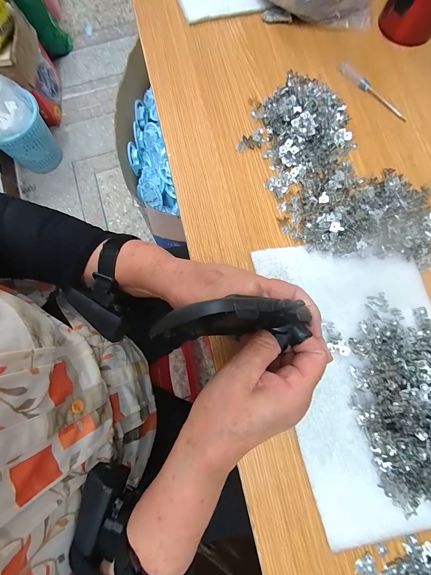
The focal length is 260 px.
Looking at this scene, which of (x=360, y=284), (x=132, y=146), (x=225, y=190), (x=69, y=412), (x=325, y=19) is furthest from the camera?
(x=132, y=146)

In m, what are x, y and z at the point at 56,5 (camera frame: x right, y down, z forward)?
(-1.061, -1.882, 1.711)

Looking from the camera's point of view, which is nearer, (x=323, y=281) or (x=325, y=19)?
(x=323, y=281)

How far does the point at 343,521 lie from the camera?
0.251 metres

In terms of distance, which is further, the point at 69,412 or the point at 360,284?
the point at 360,284

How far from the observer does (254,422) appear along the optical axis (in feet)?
0.573

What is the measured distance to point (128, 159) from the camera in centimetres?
86.5

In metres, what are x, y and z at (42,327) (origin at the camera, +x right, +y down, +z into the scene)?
(-0.172, 0.040, 0.255)

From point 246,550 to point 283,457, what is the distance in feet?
1.676

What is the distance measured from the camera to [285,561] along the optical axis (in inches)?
9.90

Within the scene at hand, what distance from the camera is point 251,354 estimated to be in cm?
19.0

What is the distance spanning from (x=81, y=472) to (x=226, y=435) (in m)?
0.158

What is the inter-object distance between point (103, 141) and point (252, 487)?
1550 millimetres

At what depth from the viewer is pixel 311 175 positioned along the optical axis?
0.325 meters

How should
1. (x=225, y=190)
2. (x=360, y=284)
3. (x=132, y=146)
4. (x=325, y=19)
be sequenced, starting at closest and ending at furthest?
(x=360, y=284)
(x=225, y=190)
(x=325, y=19)
(x=132, y=146)

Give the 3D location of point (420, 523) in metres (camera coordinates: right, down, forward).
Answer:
(0.199, 0.229, 0.249)

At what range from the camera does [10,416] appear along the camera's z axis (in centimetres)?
19.4

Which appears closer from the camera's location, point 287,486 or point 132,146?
point 287,486

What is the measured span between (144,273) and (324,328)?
200 millimetres

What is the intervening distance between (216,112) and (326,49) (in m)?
0.210

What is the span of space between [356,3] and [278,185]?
12.25 inches

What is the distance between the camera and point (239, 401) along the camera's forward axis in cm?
17.9

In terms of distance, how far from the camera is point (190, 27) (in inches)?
15.77
